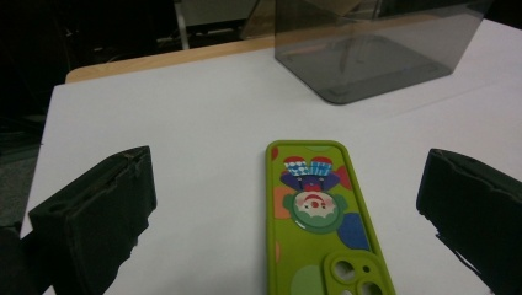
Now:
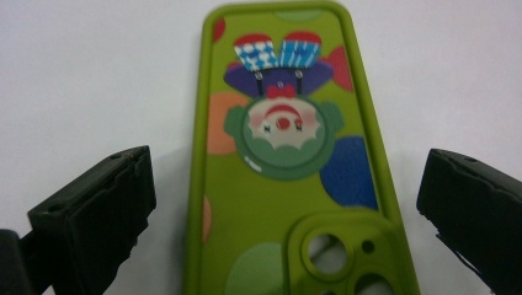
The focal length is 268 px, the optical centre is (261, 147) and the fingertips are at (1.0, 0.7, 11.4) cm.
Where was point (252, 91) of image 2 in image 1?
[296, 187]
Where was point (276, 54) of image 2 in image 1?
[308, 168]
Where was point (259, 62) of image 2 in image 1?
[298, 171]
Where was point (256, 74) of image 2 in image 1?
[298, 178]
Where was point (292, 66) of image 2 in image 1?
[317, 175]
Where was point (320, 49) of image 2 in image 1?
[332, 167]
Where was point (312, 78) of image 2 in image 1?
[328, 181]
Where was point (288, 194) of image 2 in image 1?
[321, 241]
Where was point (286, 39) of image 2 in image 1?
[312, 160]
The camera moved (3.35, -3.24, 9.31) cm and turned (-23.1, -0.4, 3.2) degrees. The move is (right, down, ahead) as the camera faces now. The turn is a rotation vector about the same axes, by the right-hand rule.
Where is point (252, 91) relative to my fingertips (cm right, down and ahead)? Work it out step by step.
Same point in image 1: (296, 187)
Lens distortion: small
Corrected for the turn = (296, 187) rotated by (23.1, 0.4, -3.2) degrees = (298, 75)
Shift in x = 298 - 252 = 46 px
Pixels from centre = 298 - 261 = 37 px
Depth = (focal length × move right - pixels from centre × move ahead) / shift = (268 × 3.35 - 37 × 9.31) / 46 = (897.8 - 344.47) / 46 = 553.33 / 46 = 12.0 cm
Right of the camera = (x - centre x) × depth / focal length = (252 - 261) × 12.0 / 268 = -0.4 cm
Down from the camera = (y - centre y) × depth / focal length = (91 - 147) × 12.0 / 268 = -2.5 cm
Offset = (right, down, depth) - fingertips = (-0.4, -2.5, 12.0) - (1.0, 0.7, 11.4) = (-1.4, -3.2, 0.6) cm
Is that point where the fingertips would close? no
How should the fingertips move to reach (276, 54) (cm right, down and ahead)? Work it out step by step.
Same point in image 1: (308, 168)
Lens distortion: small
Corrected for the turn = (308, 168) rotated by (23.1, 0.4, -3.2) degrees = (311, 54)
Shift in x = 311 - 276 = 35 px
Pixels from centre = 311 - 261 = 50 px
Depth = (focal length × move right - pixels from centre × move ahead) / shift = (268 × 3.35 - 50 × 9.31) / 35 = (897.8 - 465.5) / 35 = 432.3 / 35 = 12.4 cm
Right of the camera = (x - centre x) × depth / focal length = (276 - 261) × 12.4 / 268 = 0.7 cm
Down from the camera = (y - centre y) × depth / focal length = (54 - 147) × 12.4 / 268 = -4.3 cm
Offset = (right, down, depth) - fingertips = (0.7, -4.3, 12.4) - (1.0, 0.7, 11.4) = (-0.3, -5.0, 1.0) cm
Is that point where the fingertips would close? no
